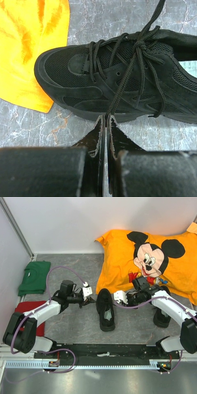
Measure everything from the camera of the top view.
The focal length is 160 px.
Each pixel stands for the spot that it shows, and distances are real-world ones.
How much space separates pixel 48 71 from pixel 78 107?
0.061 metres

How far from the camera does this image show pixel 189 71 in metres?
0.202

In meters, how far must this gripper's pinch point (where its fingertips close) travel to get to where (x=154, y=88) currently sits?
0.059

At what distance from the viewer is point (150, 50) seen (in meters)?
0.151

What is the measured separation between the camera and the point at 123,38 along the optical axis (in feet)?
0.541

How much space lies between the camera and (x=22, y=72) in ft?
0.833

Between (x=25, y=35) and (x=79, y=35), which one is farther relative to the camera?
(x=79, y=35)

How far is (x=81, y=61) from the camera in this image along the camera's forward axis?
19.6 cm

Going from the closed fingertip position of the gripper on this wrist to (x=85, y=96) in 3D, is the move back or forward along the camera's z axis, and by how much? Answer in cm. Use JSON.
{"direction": "forward", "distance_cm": 5.1}

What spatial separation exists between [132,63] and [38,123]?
17.9cm

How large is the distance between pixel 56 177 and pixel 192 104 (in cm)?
17.1

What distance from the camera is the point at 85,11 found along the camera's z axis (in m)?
0.308

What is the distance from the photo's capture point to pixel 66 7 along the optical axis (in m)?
0.307

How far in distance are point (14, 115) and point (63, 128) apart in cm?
8.6

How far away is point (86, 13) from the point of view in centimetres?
30.6

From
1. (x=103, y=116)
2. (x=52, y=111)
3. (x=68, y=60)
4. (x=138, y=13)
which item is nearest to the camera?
(x=103, y=116)

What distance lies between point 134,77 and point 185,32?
7.05 inches

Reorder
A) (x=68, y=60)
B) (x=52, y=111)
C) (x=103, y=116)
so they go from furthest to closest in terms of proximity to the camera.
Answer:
1. (x=52, y=111)
2. (x=68, y=60)
3. (x=103, y=116)

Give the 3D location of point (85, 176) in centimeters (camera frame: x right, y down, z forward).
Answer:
(-0.3, 1.9, 3.9)

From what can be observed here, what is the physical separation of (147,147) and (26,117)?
0.193m

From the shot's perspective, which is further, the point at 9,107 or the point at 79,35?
the point at 79,35

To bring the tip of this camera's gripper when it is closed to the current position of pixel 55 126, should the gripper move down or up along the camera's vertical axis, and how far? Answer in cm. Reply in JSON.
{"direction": "down", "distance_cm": 2.4}

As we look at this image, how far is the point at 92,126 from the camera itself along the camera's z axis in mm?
246

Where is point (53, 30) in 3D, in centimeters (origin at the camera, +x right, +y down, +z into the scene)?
(-8.2, -12.3, 29.5)

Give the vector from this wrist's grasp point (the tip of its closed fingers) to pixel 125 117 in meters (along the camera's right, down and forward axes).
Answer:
(0.029, 0.007, 0.066)

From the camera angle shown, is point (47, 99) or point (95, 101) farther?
point (47, 99)

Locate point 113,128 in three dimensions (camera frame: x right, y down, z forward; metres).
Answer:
(0.010, 0.020, 0.108)
